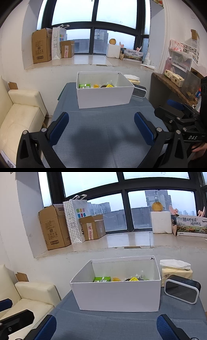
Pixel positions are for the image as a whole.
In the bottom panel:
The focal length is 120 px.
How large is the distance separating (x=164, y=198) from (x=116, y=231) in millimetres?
580

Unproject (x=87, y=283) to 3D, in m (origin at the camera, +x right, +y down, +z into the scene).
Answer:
(-0.050, 0.083, 0.359)

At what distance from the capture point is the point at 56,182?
46.90 inches

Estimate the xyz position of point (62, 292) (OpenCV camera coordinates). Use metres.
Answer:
(-0.344, 0.292, 0.948)

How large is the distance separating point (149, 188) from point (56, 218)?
0.850 metres

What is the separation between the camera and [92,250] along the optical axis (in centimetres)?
71.4

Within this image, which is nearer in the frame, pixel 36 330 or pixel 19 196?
pixel 36 330

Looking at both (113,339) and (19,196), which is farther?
(19,196)

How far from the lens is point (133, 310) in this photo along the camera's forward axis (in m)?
0.351

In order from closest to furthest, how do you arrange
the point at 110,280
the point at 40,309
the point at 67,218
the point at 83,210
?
the point at 110,280 < the point at 40,309 < the point at 67,218 < the point at 83,210

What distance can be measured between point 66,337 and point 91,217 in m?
0.885

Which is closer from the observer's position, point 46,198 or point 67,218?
point 67,218

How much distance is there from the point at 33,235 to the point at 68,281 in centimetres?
52.2

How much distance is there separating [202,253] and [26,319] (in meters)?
0.725

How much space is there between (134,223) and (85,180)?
69.8 cm

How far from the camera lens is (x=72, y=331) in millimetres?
318

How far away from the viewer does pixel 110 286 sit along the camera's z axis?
1.115ft

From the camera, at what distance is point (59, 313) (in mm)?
410

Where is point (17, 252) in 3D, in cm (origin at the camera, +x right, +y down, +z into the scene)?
(-85.6, -7.5, 100.4)

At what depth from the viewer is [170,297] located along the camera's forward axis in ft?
1.243

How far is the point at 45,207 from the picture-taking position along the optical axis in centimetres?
115.8

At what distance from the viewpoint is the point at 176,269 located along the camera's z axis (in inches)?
16.10

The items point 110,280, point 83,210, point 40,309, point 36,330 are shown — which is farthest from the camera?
point 83,210
